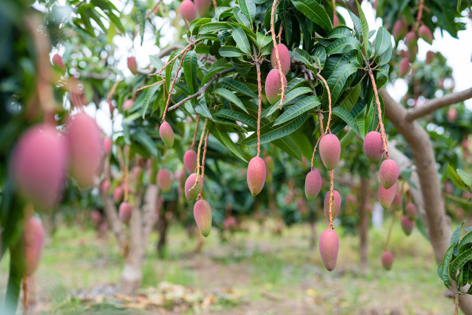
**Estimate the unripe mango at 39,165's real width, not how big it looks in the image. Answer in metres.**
0.077 meters.

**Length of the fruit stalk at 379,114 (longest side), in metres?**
0.204 meters.

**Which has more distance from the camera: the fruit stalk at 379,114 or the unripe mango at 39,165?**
The fruit stalk.

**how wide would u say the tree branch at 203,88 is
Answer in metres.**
0.015 meters.

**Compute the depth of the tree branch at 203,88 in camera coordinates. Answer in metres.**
1.176 meters.

